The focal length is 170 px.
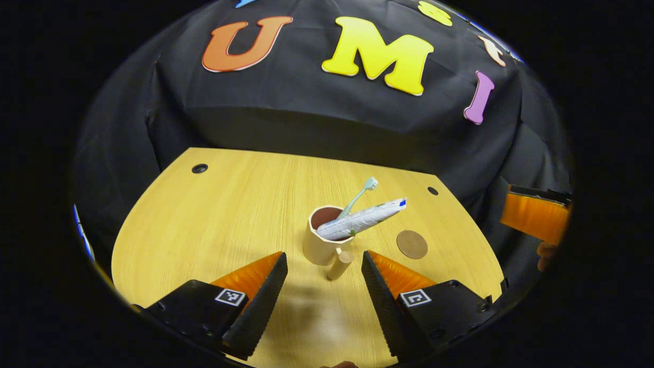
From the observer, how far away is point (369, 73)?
0.404 m

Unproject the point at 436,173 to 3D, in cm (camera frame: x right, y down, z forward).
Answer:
(53.4, -6.0, 69.5)

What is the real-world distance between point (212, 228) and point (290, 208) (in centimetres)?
18.9

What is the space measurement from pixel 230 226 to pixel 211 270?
0.371ft

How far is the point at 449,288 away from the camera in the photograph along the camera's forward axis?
6.1cm

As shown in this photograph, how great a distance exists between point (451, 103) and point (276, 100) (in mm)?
641

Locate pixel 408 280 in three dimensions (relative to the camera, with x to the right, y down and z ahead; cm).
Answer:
(5.7, 7.6, 8.9)

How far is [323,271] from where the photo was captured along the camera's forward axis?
0.268 m

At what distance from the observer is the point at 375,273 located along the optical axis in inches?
4.12

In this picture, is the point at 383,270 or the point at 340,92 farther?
the point at 340,92

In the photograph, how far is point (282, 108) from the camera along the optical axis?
438 millimetres

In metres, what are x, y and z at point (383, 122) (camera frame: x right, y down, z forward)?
(0.191, -0.239, 0.513)

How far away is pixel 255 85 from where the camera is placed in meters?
0.383

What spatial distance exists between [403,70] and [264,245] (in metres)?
0.674

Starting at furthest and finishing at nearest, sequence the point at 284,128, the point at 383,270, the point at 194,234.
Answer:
the point at 284,128
the point at 194,234
the point at 383,270

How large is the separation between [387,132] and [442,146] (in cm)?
29.2

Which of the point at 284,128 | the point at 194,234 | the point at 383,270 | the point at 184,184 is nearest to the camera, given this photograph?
the point at 383,270

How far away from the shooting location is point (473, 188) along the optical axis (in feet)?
2.476

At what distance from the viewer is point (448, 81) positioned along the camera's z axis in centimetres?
39.1

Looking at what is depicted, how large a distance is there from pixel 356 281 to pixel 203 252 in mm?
288

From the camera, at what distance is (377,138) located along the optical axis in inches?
21.95

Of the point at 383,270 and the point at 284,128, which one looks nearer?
the point at 383,270

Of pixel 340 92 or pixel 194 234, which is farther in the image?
pixel 340 92
